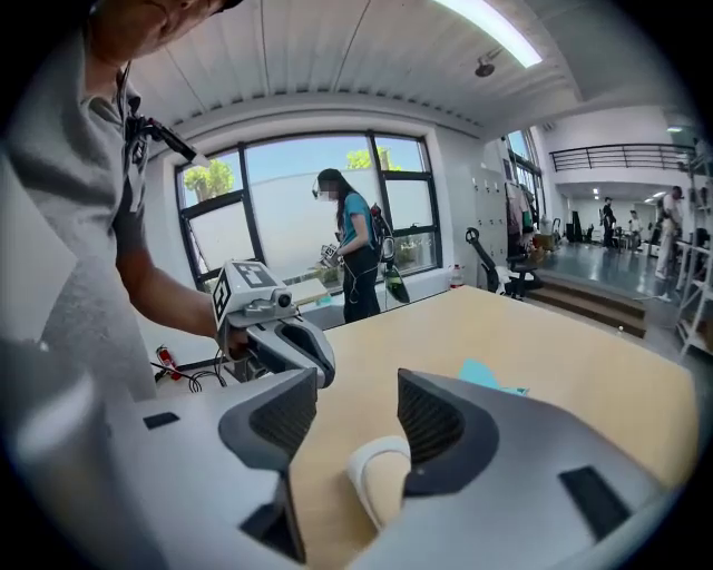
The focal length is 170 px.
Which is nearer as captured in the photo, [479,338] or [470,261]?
[479,338]

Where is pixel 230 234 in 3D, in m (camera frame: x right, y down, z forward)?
(-1.513, -0.655, 1.715)

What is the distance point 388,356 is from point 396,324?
16.4 cm

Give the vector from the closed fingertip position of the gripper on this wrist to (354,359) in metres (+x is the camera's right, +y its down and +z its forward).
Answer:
(0.005, 0.140, 0.337)

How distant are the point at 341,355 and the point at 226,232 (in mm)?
2136

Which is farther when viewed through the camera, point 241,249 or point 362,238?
point 241,249

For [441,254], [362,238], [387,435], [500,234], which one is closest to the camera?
[387,435]

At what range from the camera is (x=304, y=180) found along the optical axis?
1.834 metres

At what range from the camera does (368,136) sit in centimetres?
184.1

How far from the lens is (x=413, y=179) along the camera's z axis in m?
2.169

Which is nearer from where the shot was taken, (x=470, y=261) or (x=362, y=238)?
(x=362, y=238)

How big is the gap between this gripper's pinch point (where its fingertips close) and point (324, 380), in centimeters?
6.0

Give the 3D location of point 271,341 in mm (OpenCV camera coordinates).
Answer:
(-90, 56, 165)

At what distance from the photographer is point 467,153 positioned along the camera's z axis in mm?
1995

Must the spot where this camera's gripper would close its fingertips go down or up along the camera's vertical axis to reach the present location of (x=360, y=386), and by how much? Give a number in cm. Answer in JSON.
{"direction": "down", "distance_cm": 16.8}

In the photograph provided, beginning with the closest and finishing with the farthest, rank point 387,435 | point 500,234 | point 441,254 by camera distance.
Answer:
point 387,435
point 500,234
point 441,254

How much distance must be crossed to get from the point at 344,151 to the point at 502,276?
240.7 centimetres

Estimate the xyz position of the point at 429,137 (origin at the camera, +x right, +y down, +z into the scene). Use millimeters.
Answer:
(1116, -2291, 1933)

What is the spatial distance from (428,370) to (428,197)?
8.984 feet

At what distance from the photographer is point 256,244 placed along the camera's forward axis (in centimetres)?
178.6

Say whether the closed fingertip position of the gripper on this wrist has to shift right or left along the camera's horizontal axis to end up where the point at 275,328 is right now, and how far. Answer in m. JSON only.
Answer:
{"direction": "left", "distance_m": 0.088}

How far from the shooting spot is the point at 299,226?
1.951 metres

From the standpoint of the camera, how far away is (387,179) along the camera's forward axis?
208.9 cm

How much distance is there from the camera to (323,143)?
1765 mm

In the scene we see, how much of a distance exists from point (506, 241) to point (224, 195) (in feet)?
12.804

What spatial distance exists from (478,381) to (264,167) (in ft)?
8.277

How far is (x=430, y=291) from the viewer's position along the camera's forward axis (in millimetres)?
2392
